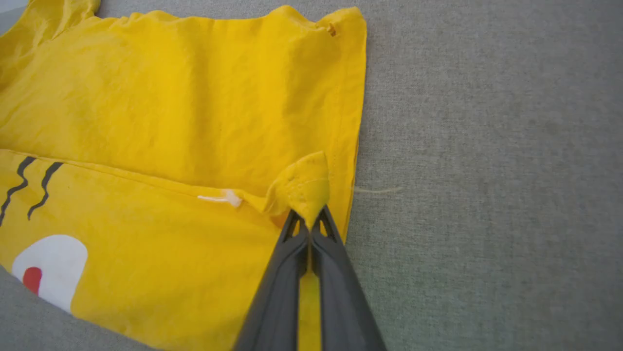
Comparing how far the spot at pixel (469, 235) and the spot at pixel (247, 138) are from the camera, the nearer is the spot at pixel (469, 235).
From where the picture was taken, the spot at pixel (413, 50) is about 16.6 centimetres away.
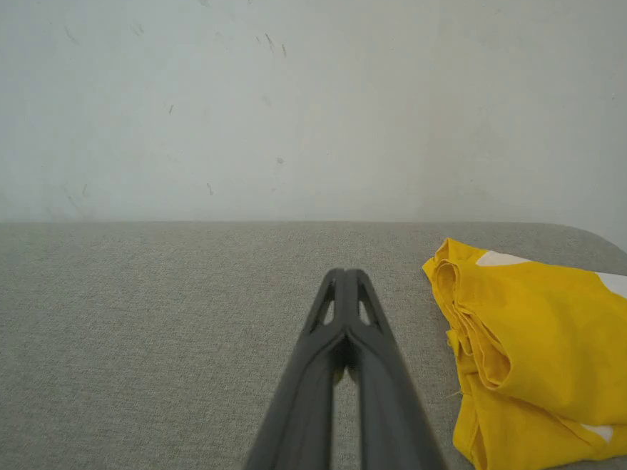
Comparing how far the spot at pixel (552, 202) and the spot at pixel (7, 298) are from the camera, the nearer is the spot at pixel (7, 298).
From where the picture was taken, the spot at pixel (21, 261) is about 39.7 centimetres away.
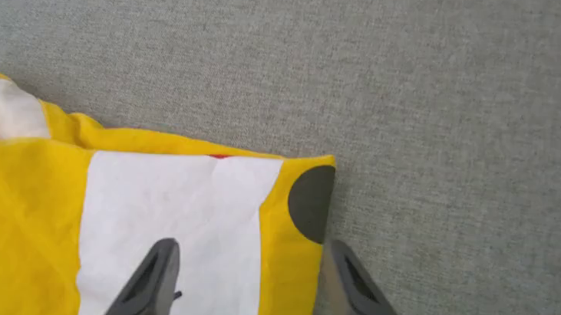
Comparing how far the spot at pixel (506, 84) and the spot at pixel (7, 56) are from the camera, the nearer is the spot at pixel (506, 84).
From where the picture was taken, the spot at pixel (493, 119) is about 16.1 centimetres away.
